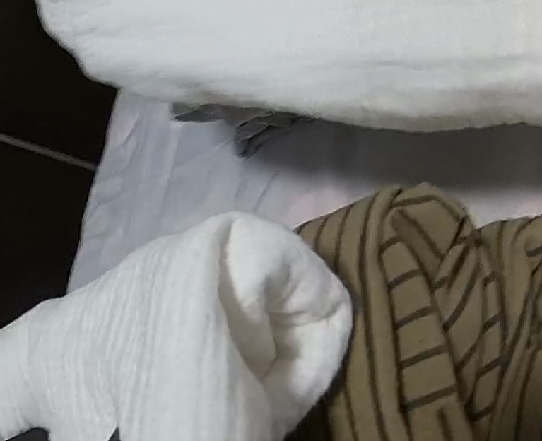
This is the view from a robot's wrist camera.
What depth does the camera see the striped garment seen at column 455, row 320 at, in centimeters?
16.5 centimeters
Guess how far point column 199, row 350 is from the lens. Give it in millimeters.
111 millimeters
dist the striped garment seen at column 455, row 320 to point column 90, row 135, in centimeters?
140.9 centimeters
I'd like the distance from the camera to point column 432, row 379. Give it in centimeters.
14.9 centimeters
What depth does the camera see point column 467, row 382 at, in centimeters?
15.9 centimeters
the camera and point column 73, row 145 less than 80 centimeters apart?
No
